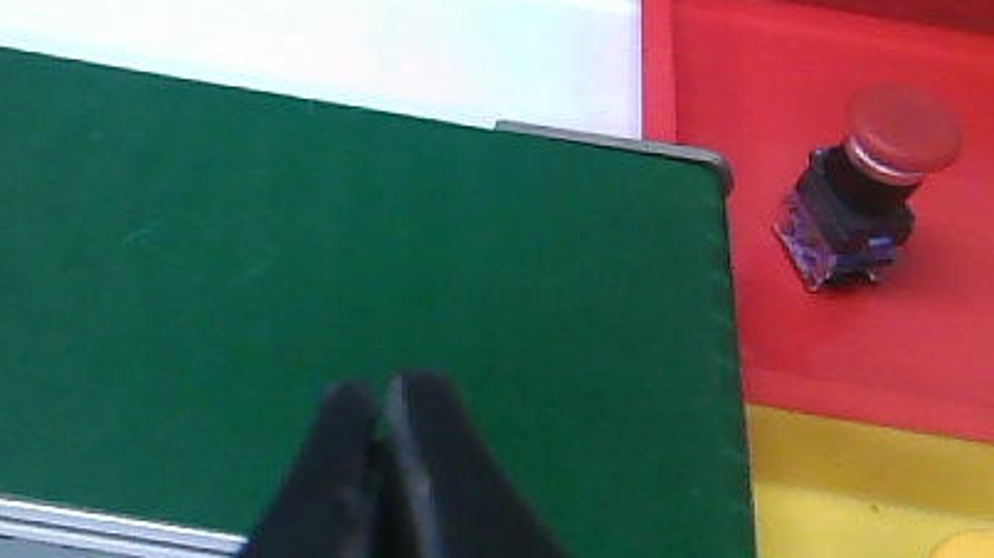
Does the red-capped button measure less than 50 millimetres from side to side? Return JSON.
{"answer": true}
The red-capped button is how far from the camera, in millimetres? Return JSON.
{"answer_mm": 391}
